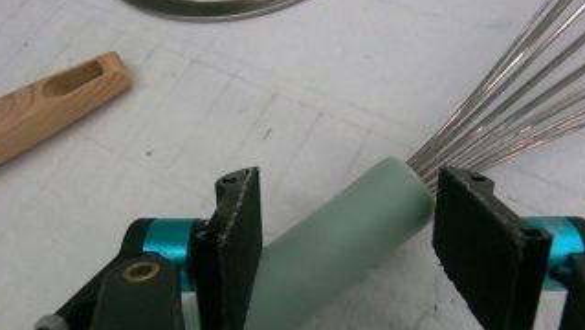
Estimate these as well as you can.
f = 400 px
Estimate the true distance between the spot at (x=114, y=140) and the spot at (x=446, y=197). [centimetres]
Around 12.1 centimetres
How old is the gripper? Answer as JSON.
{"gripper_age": null, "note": "can't tell from the photo"}
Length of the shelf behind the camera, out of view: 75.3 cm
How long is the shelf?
The shelf is 75.3 cm long.
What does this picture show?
A gripper's two black jaws are on either side of a whisk's pale green handle, on a whitish surface with a wooden handle and a shiny metal rim nearby.
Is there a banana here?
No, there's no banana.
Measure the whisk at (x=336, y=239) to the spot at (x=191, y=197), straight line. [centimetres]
Around 5.9 centimetres
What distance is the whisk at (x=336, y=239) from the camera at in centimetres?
Around 9.8 centimetres
